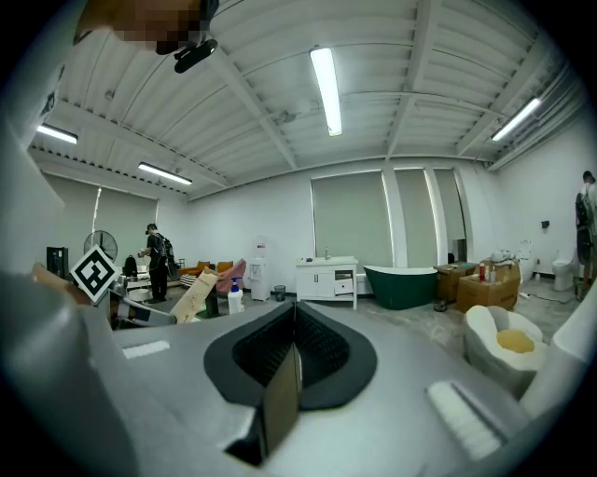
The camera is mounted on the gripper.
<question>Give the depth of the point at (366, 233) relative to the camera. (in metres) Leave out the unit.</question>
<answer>2.49</answer>
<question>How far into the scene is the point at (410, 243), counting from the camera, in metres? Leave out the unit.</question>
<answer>2.19</answer>
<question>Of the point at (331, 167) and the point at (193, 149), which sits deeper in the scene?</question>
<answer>point at (331, 167)</answer>
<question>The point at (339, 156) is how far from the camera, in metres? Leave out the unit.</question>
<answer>2.41</answer>
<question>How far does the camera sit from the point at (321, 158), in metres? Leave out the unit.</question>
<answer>2.51</answer>
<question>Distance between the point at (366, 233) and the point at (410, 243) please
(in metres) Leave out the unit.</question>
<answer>0.88</answer>
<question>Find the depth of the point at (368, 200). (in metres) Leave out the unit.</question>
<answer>2.51</answer>
